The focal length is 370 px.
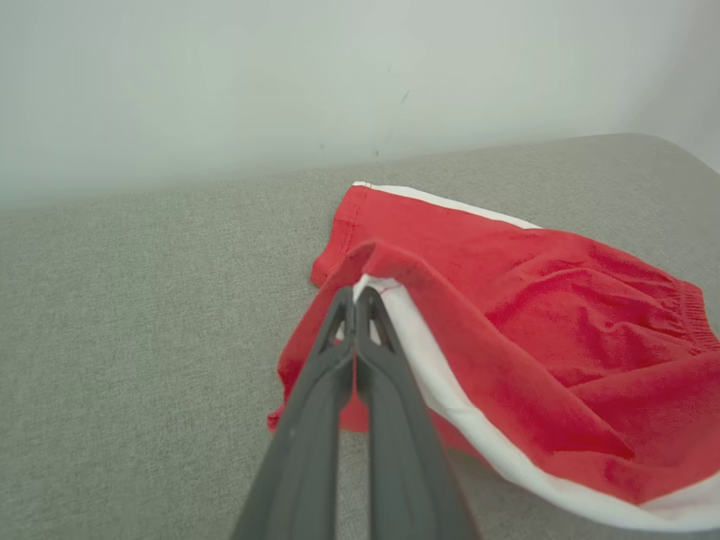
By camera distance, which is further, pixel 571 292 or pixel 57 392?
pixel 571 292

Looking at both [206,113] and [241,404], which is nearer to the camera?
[241,404]

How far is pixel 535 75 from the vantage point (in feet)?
1.786

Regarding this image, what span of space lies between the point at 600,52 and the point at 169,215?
0.655 meters

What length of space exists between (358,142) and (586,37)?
0.367 meters

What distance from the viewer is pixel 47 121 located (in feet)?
1.198

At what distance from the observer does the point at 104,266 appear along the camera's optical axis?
25.6 centimetres

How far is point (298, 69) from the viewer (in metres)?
0.419

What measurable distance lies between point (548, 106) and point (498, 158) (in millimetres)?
266

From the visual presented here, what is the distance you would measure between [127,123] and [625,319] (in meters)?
0.510

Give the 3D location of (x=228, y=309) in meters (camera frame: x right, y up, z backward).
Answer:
(-0.088, -0.026, -0.244)

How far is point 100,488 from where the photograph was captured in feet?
0.576

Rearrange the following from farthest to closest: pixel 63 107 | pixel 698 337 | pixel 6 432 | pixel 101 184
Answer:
pixel 101 184 → pixel 63 107 → pixel 698 337 → pixel 6 432

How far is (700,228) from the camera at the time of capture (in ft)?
1.278

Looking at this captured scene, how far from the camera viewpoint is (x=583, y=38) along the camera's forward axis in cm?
52.4

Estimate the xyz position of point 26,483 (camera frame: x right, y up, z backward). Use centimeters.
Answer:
(-16.5, -10.6, -17.2)

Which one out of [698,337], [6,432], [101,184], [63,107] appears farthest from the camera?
[101,184]

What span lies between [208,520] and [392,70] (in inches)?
19.19

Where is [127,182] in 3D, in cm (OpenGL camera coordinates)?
(-29.5, 11.1, -45.0)

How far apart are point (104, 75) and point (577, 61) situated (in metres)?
0.639

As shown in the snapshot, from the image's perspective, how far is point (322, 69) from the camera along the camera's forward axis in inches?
16.88

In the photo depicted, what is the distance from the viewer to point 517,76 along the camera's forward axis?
21.13 inches

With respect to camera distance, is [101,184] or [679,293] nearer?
[679,293]
